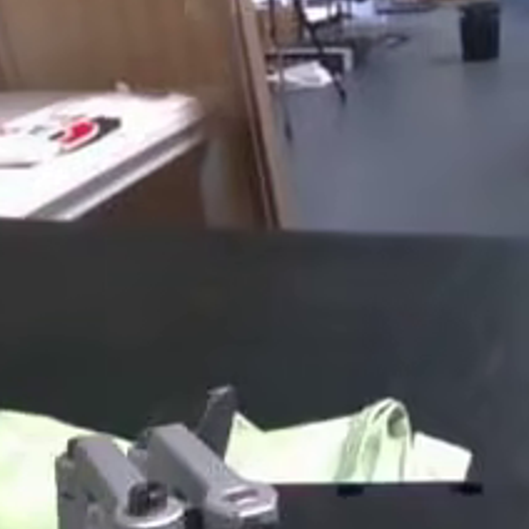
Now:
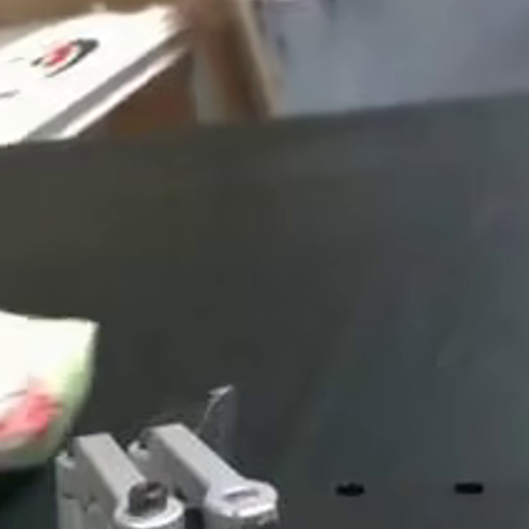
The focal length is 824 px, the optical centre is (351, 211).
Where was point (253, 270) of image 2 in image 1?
[255, 389]
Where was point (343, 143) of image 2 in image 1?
[353, 265]
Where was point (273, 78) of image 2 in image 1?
[281, 176]
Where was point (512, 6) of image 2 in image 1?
[518, 123]
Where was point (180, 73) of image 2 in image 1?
[193, 163]
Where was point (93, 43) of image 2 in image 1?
[114, 123]
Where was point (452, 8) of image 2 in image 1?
[459, 118]
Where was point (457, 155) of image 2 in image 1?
[464, 294]
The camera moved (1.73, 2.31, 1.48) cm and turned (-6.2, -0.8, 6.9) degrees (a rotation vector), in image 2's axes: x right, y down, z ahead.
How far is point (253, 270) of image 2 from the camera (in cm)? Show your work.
In image 1: (255, 389)
Lens distortion: small
Corrected for the turn = (255, 389) rotated by (6.2, 0.8, -6.9) degrees = (285, 307)
Shift in y = 307 − 270 = 37 px
Pixels from centre = 307 − 211 = 96 px
Depth = (focal length × move down − pixels from centre × move ahead) / shift = (824 × 2.31 − 96 × 1.48) / 37 = (1903.44 − 142.08) / 37 = 1761.36 / 37 = 47.6 cm
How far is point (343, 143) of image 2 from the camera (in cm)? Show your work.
In image 1: (353, 265)
Lens distortion: small
Corrected for the turn = (353, 265) rotated by (6.2, 0.8, -6.9) degrees = (366, 175)
Shift in y = 175 − 143 = 32 px
Pixels from centre = 175 − 211 = -36 px
Depth = (focal length × move down − pixels from centre × move ahead) / shift = (824 × 2.31 − (-36) × 1.48) / 32 = (1903.44 − (-53.28)) / 32 = 1956.72 / 32 = 61.1 cm
